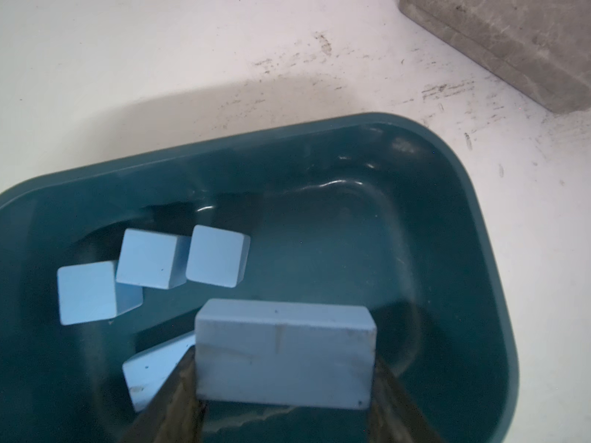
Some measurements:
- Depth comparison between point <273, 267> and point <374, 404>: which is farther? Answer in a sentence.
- Point <273, 267> is further.
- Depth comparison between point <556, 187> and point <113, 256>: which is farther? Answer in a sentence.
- Point <556, 187> is further.
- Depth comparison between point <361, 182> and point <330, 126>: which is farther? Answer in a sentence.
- Point <361, 182> is further.
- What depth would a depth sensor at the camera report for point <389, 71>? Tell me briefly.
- About 19.8 centimetres.
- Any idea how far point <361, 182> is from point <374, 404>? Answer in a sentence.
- It comes to 13.3 centimetres.
